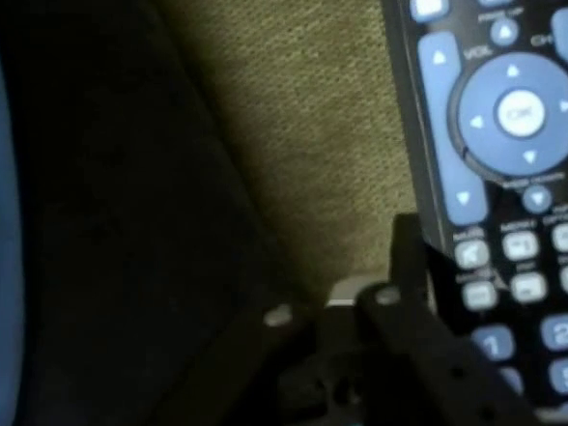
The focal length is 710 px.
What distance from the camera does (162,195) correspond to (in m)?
0.25

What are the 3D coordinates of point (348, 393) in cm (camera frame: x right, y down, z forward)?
(1.1, 3.0, 12.0)

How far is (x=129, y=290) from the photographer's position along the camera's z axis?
0.773ft

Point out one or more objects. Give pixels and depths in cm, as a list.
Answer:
- remote (522, 111): 14.7 cm

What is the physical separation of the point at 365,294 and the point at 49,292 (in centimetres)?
12.9

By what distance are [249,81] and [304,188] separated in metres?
0.05

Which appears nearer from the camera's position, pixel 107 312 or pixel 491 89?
pixel 491 89

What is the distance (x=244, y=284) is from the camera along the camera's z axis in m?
0.26

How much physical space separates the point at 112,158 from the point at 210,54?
87 mm

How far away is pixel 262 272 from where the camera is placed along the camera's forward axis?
0.879 ft

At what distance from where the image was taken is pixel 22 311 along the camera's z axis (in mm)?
218

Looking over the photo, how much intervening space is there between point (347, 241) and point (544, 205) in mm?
163

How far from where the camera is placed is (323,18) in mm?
291

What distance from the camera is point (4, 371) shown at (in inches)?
8.33

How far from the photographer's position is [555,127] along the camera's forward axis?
0.14 metres

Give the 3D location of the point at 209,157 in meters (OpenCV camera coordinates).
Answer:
(-0.027, -0.021, 0.269)

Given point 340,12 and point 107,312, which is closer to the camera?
point 107,312

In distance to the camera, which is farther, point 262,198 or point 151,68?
point 262,198
